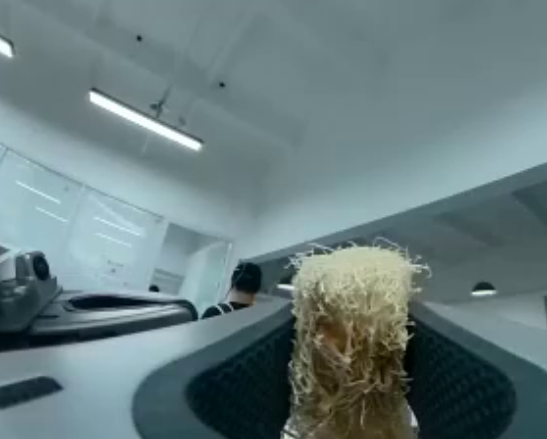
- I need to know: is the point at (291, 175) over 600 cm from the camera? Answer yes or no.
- No
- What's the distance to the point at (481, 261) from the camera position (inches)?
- 230.4 in
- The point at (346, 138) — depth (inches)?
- 114.7 in
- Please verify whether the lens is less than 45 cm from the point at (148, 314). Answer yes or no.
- Yes
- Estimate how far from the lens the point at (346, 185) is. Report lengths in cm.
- 267.9 cm
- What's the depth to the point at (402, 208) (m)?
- 1.933 m
